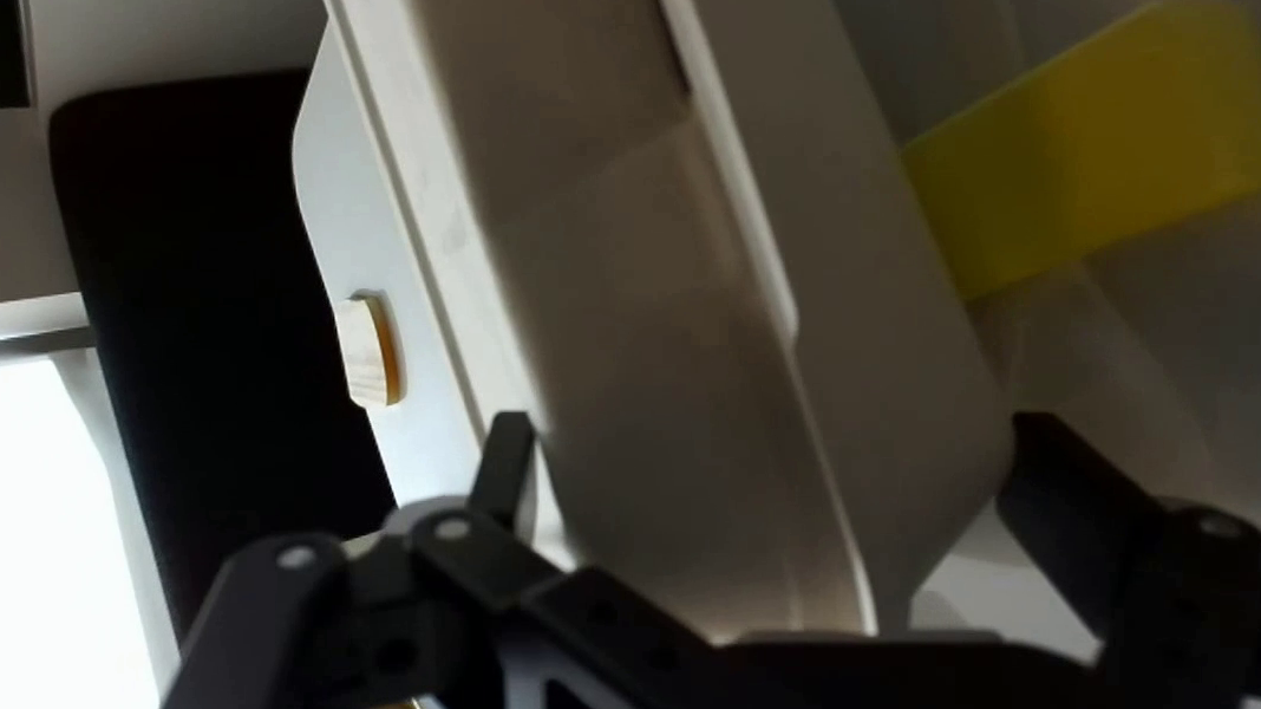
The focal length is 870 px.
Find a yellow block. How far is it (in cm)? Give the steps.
Position in the image: (1115, 142)
Edge pixels: (1067, 50), (1139, 235)
Size in the image = sqrt((1139 - 1067)^2 + (235 - 50)^2) = 199 px
Physical size: about 3.1 cm
Depth = focal length * physical size / size in the image = 870 * 3.1 / 199 = 13.6 cm
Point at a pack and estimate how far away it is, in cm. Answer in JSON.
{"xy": [644, 284], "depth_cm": 13.5}
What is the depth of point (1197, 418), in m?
0.157
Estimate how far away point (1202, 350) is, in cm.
15.4
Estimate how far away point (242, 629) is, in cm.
9.5
